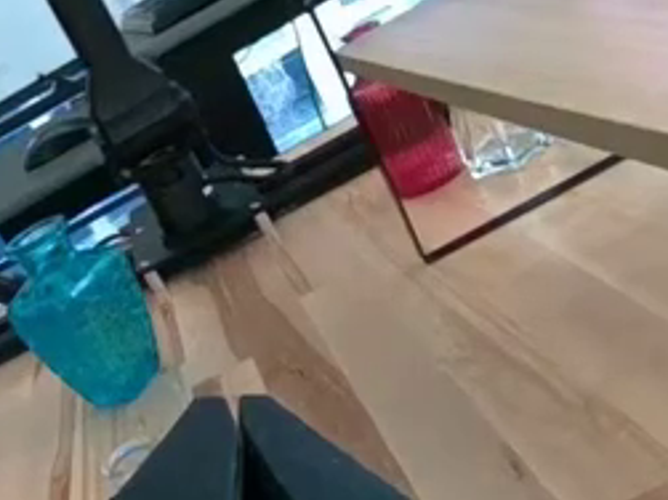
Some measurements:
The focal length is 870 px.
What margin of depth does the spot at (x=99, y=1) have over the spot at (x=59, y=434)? 0.098 metres more distance.
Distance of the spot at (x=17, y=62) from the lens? About 3.207 metres from the camera.
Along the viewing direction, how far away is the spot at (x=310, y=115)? The depth is 1.185 metres.
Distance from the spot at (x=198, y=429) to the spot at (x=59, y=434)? Straight line: 0.518 metres.
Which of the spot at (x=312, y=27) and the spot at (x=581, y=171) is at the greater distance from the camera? Farther: the spot at (x=312, y=27)
